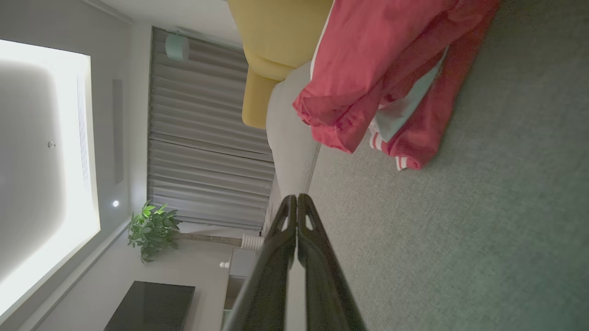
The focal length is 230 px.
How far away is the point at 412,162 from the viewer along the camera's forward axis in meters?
0.152

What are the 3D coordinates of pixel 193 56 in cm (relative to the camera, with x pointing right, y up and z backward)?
(-143.0, 179.1, -313.7)

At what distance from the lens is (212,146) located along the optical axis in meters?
3.627

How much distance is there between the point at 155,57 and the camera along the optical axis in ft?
10.160

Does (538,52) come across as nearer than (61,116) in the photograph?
Yes

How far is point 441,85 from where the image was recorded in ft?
0.465

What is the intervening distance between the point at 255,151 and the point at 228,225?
1.491 meters

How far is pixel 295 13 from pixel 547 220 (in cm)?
60.4

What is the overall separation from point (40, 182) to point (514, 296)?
3.161 metres

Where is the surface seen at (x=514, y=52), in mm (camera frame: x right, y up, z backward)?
(115, 69, -113)

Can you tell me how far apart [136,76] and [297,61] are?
10.061ft

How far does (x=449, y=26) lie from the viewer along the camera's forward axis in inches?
4.28

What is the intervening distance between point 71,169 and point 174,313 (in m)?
1.914

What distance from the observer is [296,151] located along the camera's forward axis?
684mm

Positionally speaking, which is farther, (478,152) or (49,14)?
(49,14)

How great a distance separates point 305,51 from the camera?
2.873 feet

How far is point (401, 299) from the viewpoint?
159 mm

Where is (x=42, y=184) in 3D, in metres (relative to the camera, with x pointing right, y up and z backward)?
(-2.410, -0.002, -2.049)

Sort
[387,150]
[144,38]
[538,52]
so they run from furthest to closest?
[144,38] → [387,150] → [538,52]

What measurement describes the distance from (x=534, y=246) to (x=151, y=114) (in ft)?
13.462

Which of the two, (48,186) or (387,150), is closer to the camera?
(387,150)

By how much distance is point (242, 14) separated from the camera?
0.672 m

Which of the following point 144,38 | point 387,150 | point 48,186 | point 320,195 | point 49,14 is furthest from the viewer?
point 144,38
